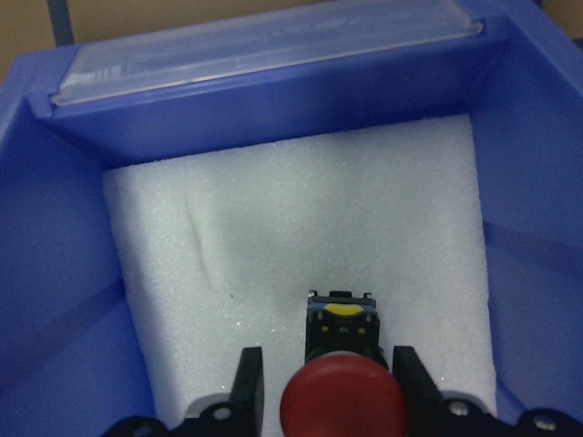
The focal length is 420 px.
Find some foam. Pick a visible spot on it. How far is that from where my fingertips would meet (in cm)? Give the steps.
Where the fingertips would meet: at (326, 371), depth ≈ 16.0 cm
Foam: at (228, 234), depth ≈ 19.3 cm
Ahead = object depth - fingertip depth = 19.3 - 16.0 = 3.3 cm
Right of the fingertips ≈ -4.3 cm
Down from the fingertips ≈ -5.1 cm
Distance = √(ahead² + right² + down²) = √(3.3² + (-4.3)² + (-5.1)²) = 7.4 cm
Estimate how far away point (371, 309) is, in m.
0.17
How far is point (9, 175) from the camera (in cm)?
13.7
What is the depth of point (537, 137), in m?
0.14
